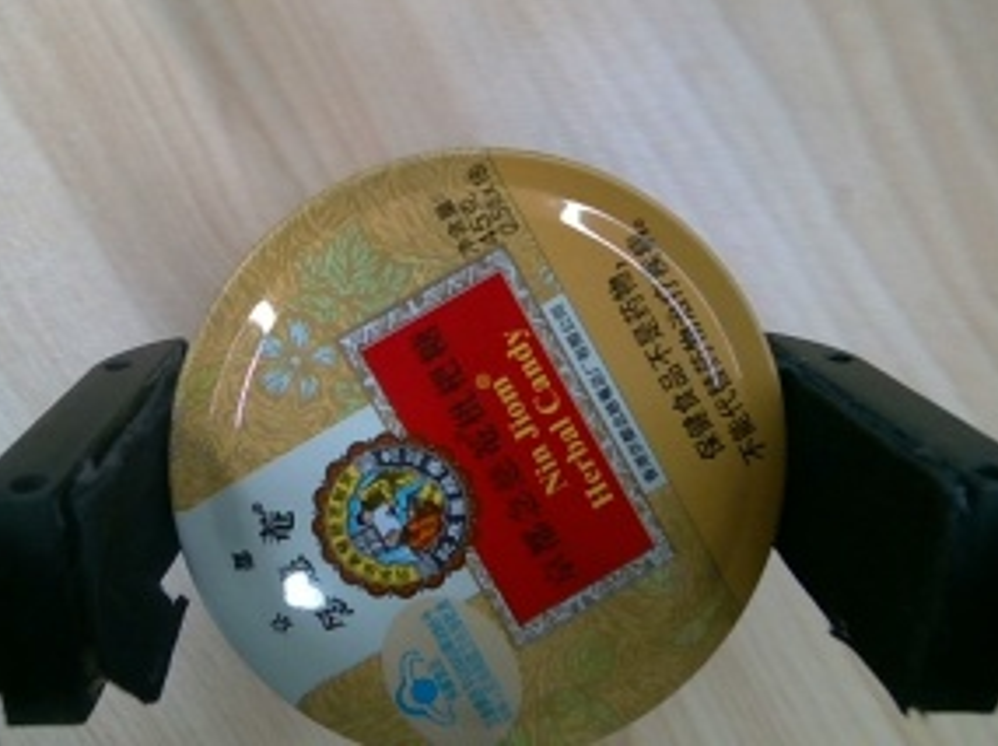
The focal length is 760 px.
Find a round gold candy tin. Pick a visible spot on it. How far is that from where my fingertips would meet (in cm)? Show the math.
Where the fingertips would meet: pixel (465, 370), depth ~ 11.2 cm
Round gold candy tin: pixel (481, 404), depth ~ 8.0 cm
Forward = object depth - fingertip depth = 8.0 - 11.2 = -3.2 cm
Right of the fingertips ~ -0.1 cm
Down from the fingertips ~ 0.2 cm
Straight-line distance = sqrt(forward**2 + right**2 + down**2) = sqrt((-3.2)**2 + (-0.1)**2 + 0.2**2) = 3.2 cm
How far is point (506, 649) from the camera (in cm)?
8.2
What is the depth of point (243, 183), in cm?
14.9
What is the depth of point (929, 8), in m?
0.165
